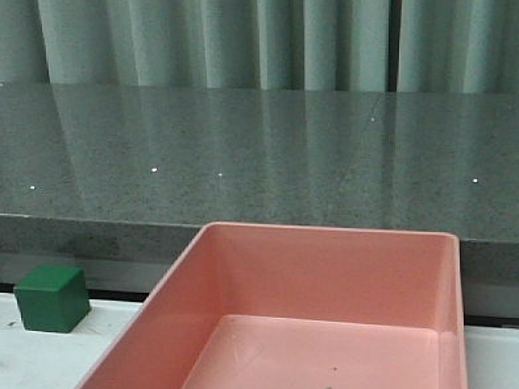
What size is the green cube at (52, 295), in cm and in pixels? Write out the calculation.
Actual size ≈ 6.7 cm
Edges: (52, 265), (52, 331)
Size in the image = 331 − 265 = 66 px
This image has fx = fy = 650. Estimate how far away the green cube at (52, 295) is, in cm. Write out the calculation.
Distance from the camera = focal length × actual size ÷ size in the image = 650 × 6.7 ÷ 66 = 66.0 cm
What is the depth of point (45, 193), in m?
0.73
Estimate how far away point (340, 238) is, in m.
0.60
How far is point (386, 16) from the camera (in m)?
1.11
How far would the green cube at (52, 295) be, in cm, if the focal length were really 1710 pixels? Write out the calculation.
Distance from the camera = focal length × actual size ÷ size in the image = 1710 × 6.7 ÷ 66 = 173.6 cm
